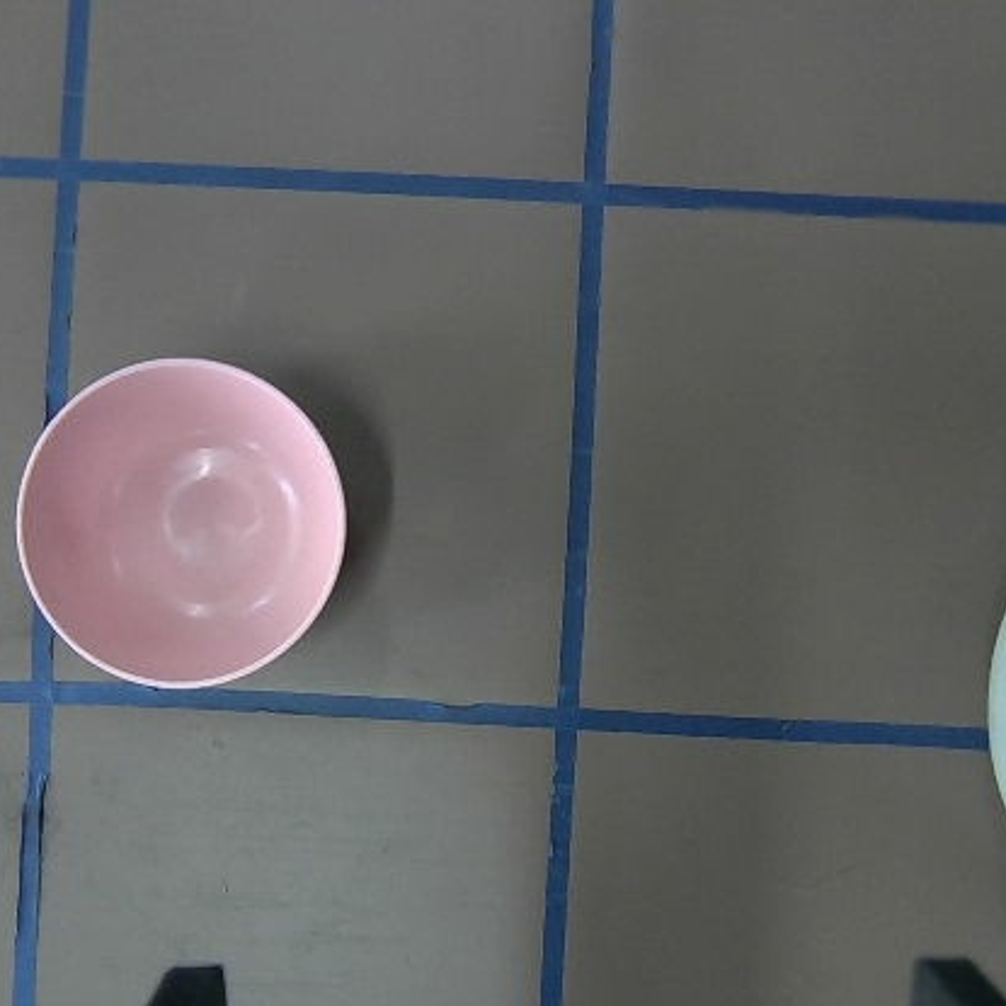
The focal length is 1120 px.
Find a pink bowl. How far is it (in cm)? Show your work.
Position in the image: (180, 510)
Endpoints: (181, 359), (181, 687)
Size in the image = 687 - 359 = 328 px
Physical size ≈ 13.5 cm
Depth = focal length × physical size / size in the image = 1120 × 13.5 / 328 = 46.1 cm
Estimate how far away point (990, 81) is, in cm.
50.8
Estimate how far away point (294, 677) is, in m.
0.514
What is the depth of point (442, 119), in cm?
51.2
